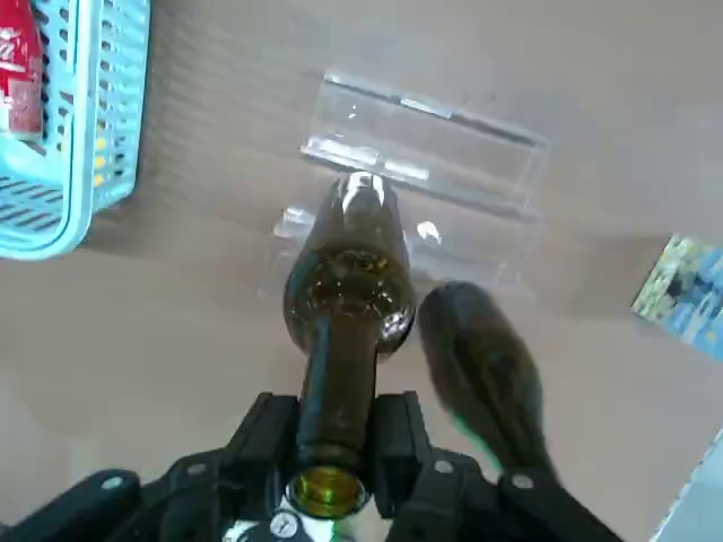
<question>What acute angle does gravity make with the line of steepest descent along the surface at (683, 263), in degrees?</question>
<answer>6°.</answer>
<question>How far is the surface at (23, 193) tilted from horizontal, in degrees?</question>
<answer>85°.</answer>
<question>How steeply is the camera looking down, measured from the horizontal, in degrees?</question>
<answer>72°.</answer>
